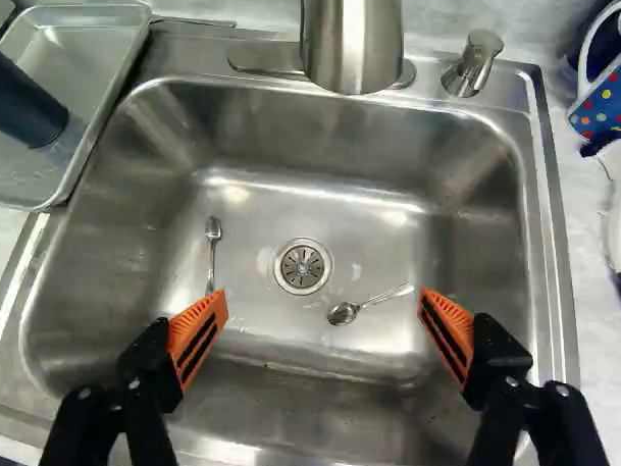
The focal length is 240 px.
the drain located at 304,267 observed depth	482 mm
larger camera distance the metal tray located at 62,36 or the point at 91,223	the metal tray located at 62,36
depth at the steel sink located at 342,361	421 mm
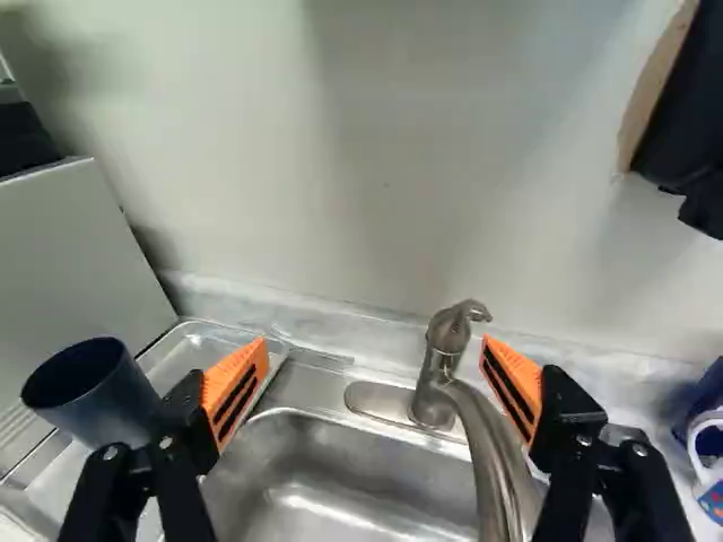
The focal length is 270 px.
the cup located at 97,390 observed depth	247 mm
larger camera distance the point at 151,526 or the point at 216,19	the point at 151,526
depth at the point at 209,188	410 mm
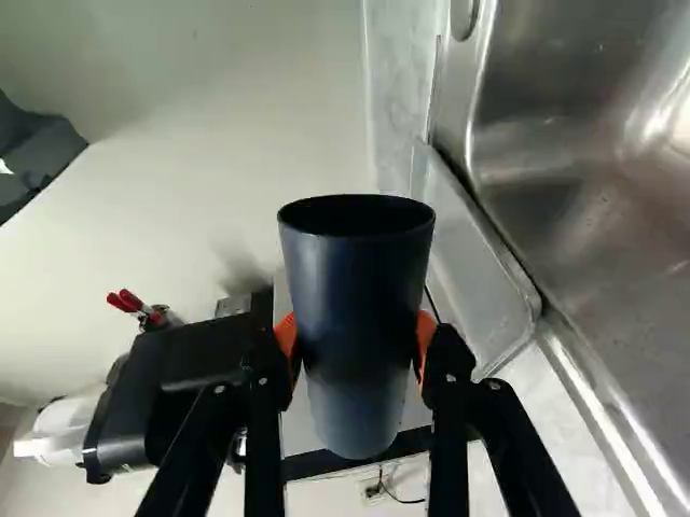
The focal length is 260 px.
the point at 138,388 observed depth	455 mm
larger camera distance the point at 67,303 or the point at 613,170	the point at 67,303
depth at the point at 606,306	212 mm
